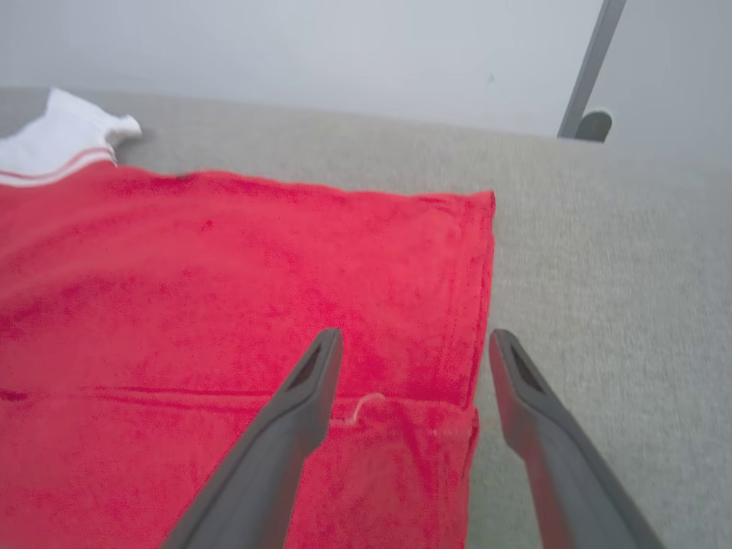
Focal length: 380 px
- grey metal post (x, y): 595,62
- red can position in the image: Not in the image.
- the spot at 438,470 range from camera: 16 cm.
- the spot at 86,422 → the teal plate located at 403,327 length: No teal plate visible.
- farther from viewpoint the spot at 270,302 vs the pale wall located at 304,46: The pale wall located at 304,46.
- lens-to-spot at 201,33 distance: 53 cm.
